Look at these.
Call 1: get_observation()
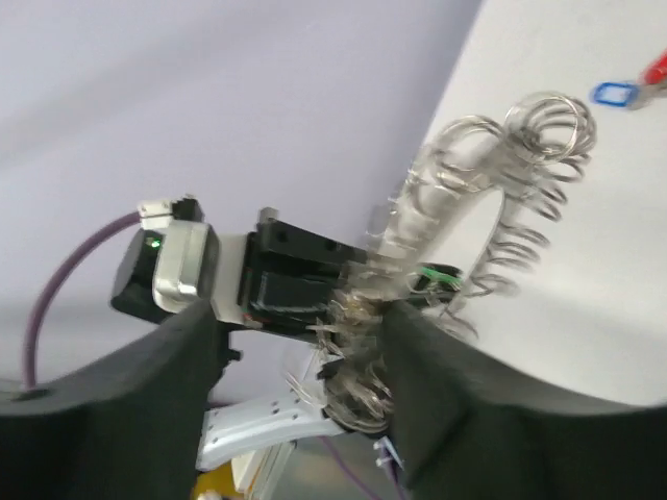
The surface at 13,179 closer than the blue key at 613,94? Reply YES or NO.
NO
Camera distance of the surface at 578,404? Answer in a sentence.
The z-distance from the camera to the surface at 578,404 is 0.066 m.
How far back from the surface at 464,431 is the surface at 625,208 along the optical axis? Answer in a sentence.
The range offset of the surface at 625,208 beyond the surface at 464,431 is 0.372 m.
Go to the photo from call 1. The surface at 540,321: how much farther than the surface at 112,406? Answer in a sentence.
With the surface at 112,406 set to zero depth, the surface at 540,321 sits at 0.424 m.
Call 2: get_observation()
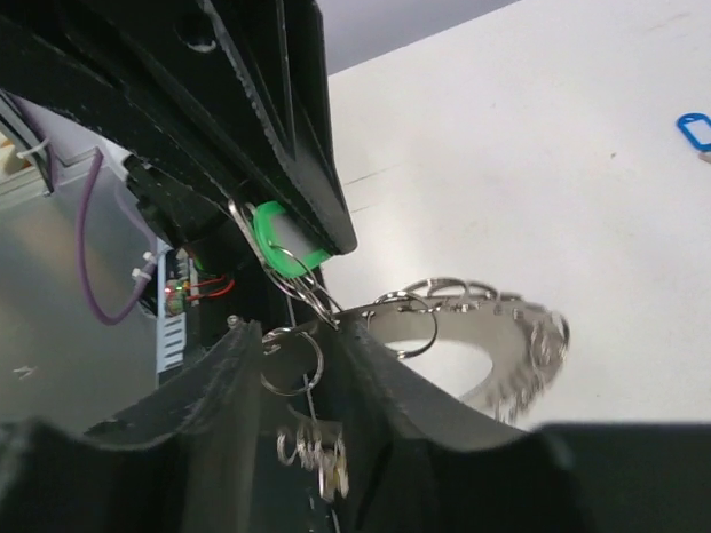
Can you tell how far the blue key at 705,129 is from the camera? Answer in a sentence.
Measured from the camera, the blue key at 705,129 is 0.441 m away.
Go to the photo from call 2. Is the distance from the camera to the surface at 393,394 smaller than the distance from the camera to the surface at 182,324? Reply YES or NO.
YES
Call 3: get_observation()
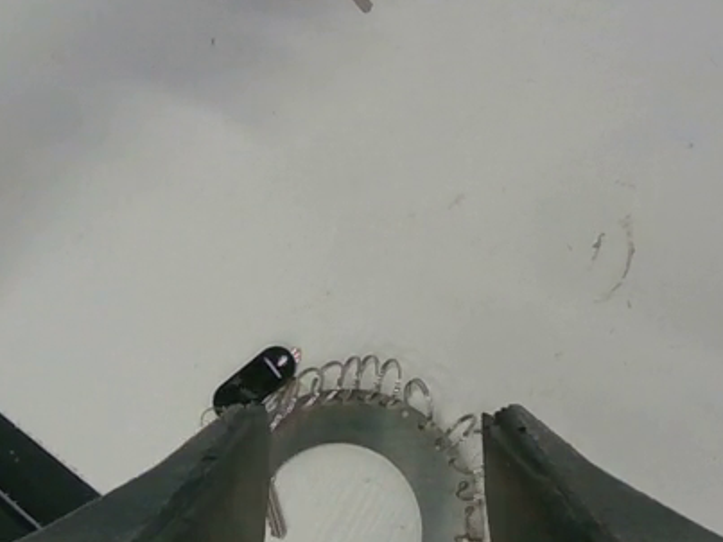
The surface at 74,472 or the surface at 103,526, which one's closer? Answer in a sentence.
Between the surface at 103,526 and the surface at 74,472, the one closer to the camera is the surface at 103,526.
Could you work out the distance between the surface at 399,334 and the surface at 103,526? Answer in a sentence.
From the surface at 399,334 to the surface at 103,526 it is 0.305 m.
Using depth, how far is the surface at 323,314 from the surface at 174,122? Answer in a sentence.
In the real scene, the surface at 323,314 and the surface at 174,122 are separated by 0.189 m, point to point.
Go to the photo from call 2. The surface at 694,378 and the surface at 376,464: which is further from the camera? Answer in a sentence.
When the surface at 694,378 and the surface at 376,464 are compared by camera distance, the farther is the surface at 694,378.
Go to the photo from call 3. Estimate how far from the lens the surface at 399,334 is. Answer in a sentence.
The distance from the camera to the surface at 399,334 is 0.386 m.
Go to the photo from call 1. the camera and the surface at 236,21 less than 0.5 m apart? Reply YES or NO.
NO
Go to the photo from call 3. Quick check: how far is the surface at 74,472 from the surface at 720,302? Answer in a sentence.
The actual distance between the surface at 74,472 and the surface at 720,302 is close to 0.337 m.
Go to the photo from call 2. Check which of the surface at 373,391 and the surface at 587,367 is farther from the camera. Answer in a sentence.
Out of the surface at 373,391 and the surface at 587,367, the one further from the camera is the surface at 587,367.
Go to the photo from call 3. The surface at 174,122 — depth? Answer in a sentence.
The surface at 174,122 lies at roughly 0.513 m from the camera.
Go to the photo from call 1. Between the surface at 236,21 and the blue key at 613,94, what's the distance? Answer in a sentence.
The real-world distance between the surface at 236,21 and the blue key at 613,94 is approximately 0.489 m.
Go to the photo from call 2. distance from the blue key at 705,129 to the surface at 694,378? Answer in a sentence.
The blue key at 705,129 and the surface at 694,378 are 0.229 m apart.
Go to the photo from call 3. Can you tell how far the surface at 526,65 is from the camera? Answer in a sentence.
In camera coordinates, the surface at 526,65 has a depth of 0.439 m.
